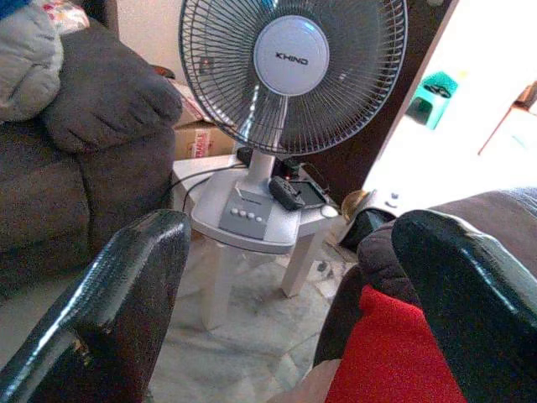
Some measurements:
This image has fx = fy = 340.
What's the dark remote at (282, 191)'s width? (Unit: millimeters) roughly 48 mm
How far is the fan at (291, 75) to the dark remote at (282, 191)? (Unit: millimeters) About 342 mm.
